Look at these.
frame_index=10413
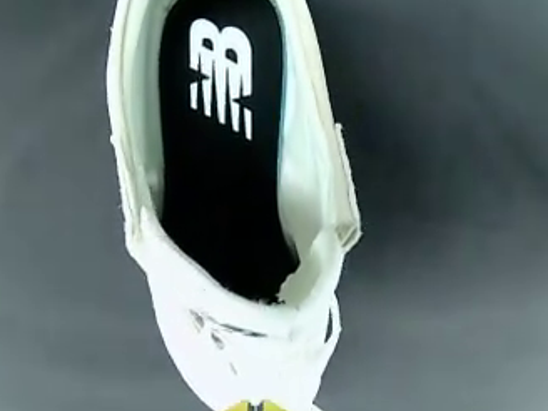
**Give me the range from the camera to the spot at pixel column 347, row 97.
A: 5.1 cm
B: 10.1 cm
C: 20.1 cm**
C

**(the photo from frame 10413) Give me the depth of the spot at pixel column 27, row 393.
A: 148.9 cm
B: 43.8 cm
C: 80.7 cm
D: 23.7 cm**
D

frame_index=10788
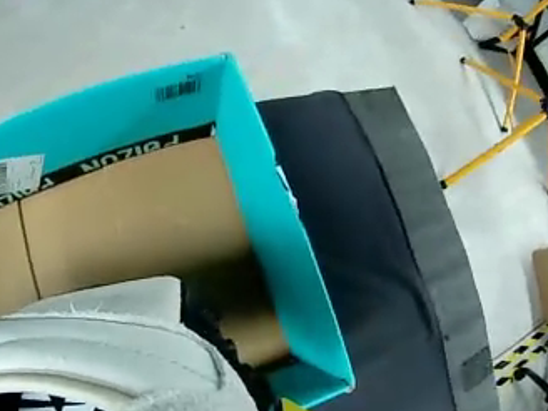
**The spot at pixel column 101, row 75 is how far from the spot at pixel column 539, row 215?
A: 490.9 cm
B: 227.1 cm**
B

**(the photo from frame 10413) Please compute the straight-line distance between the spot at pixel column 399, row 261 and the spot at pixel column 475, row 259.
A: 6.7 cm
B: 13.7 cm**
A

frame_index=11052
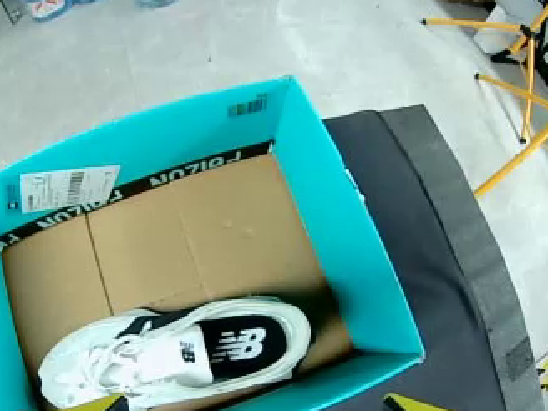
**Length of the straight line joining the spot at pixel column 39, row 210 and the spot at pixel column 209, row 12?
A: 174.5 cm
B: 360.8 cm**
A

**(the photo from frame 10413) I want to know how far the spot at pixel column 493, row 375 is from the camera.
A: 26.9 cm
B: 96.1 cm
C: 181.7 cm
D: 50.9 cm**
A

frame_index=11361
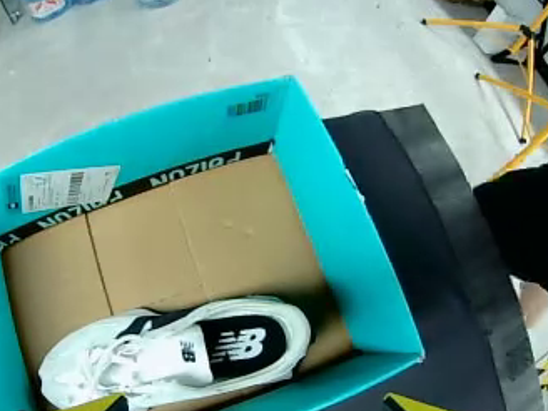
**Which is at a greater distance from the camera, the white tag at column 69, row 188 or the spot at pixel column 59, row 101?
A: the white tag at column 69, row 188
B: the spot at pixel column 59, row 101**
B

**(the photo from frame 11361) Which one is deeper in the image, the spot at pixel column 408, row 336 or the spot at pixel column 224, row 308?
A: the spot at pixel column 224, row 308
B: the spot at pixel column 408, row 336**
A

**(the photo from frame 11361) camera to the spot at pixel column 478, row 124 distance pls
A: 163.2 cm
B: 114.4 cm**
A

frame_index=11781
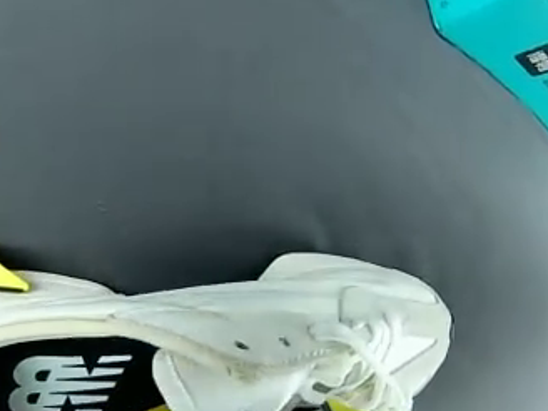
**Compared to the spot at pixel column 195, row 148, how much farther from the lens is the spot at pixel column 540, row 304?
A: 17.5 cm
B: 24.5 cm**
A

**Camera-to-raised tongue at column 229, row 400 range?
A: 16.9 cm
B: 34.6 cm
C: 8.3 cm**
C

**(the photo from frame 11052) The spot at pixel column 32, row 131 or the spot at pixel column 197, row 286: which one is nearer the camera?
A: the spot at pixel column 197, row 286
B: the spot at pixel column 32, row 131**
A

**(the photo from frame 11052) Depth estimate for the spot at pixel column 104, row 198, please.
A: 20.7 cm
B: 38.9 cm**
B

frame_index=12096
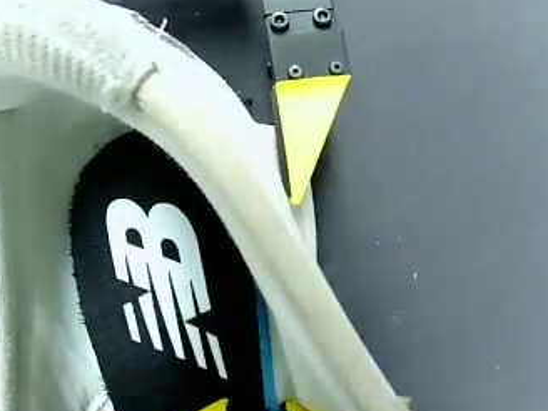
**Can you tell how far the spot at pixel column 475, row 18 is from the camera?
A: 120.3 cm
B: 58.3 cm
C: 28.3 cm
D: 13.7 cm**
D

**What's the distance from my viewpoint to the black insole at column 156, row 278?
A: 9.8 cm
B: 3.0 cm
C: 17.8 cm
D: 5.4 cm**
A

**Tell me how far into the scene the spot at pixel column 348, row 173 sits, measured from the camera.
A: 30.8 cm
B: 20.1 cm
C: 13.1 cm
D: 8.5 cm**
C

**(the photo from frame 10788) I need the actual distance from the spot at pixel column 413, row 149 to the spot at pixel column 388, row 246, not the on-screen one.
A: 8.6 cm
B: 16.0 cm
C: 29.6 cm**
B

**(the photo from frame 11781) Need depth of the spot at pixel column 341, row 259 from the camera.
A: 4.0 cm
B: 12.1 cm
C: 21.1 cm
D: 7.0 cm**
C

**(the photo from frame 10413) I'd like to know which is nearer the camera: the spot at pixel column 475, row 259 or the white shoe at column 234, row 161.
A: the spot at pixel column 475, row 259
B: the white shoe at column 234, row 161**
B

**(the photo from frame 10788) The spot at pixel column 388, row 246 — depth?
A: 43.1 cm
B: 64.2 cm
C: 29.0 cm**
A

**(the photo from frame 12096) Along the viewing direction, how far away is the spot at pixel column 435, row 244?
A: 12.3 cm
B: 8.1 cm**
A

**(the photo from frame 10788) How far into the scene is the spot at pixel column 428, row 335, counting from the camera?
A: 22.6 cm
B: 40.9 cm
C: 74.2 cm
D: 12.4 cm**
B

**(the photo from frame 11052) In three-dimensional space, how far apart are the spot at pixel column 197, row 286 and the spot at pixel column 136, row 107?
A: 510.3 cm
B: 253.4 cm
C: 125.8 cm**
C

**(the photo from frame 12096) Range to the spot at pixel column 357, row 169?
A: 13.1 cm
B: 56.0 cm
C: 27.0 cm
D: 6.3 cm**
A

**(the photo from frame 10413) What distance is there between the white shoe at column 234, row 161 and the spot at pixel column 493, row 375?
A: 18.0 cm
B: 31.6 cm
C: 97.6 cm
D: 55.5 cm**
B

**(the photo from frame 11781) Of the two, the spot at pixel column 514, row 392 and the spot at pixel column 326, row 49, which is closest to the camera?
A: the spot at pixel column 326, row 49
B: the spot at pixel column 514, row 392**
A

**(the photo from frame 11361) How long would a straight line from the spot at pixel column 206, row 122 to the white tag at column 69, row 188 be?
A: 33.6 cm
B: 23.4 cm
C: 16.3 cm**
C

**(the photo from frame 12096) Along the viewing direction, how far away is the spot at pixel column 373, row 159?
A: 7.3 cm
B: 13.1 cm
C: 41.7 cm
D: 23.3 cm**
B

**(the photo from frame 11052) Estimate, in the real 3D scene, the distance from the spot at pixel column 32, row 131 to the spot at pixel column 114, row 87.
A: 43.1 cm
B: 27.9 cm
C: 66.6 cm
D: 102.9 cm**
A

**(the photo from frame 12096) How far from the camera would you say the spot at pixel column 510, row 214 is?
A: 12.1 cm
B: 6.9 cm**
A

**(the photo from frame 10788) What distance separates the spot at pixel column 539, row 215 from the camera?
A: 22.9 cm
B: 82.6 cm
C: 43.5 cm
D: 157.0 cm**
D

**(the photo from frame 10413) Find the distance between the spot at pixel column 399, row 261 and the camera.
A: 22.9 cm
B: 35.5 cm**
A

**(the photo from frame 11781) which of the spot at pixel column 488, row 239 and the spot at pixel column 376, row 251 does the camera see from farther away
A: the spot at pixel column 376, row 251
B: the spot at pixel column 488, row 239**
B

